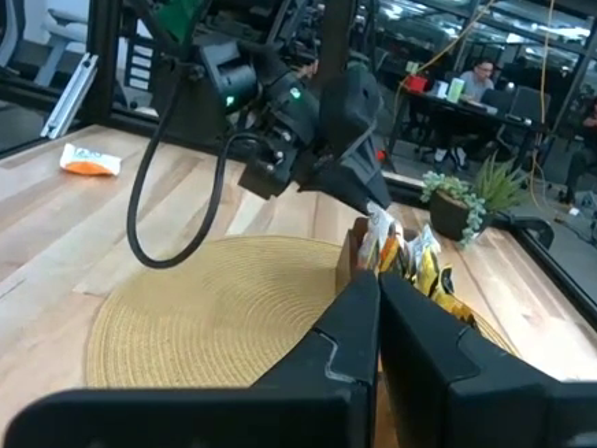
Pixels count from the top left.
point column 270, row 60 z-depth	0.374 m
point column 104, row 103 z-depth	0.731 m
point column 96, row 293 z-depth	0.361 m
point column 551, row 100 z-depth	3.681 m
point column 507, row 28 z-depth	3.613 m
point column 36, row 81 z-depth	0.767 m
